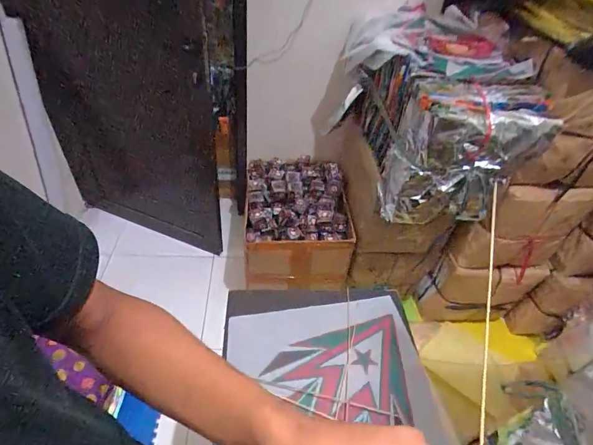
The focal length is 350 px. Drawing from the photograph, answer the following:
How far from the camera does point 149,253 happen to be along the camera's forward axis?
6.183ft

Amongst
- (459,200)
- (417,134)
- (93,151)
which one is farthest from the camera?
(93,151)

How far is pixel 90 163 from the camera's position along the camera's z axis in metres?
1.769

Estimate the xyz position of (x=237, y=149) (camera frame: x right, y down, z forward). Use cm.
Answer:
(-32.2, -39.7, 191.5)

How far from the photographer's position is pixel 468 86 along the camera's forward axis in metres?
0.940

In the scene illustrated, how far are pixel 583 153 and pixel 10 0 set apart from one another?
6.544ft

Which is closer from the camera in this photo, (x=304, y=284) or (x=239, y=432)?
(x=239, y=432)

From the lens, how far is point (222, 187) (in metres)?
2.145

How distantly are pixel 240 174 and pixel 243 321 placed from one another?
1384 mm

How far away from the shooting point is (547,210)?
1.180 metres

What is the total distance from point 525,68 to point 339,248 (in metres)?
0.815

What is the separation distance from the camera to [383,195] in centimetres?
114.4

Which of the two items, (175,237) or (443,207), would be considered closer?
(443,207)

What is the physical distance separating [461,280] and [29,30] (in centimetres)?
199.0

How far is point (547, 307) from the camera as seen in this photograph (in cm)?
151.9

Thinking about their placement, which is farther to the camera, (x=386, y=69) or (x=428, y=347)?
(x=428, y=347)

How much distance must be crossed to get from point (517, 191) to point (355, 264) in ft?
2.168

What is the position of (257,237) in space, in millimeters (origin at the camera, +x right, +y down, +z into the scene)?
(-153, 58, 1376)

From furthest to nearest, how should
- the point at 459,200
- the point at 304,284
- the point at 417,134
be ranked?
the point at 304,284
the point at 459,200
the point at 417,134

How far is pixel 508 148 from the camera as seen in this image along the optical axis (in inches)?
36.60

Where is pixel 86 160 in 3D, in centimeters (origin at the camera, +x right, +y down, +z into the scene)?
(-105.3, -31.0, 175.4)

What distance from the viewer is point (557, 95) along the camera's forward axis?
2.986 feet

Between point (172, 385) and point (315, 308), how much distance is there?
1.683ft
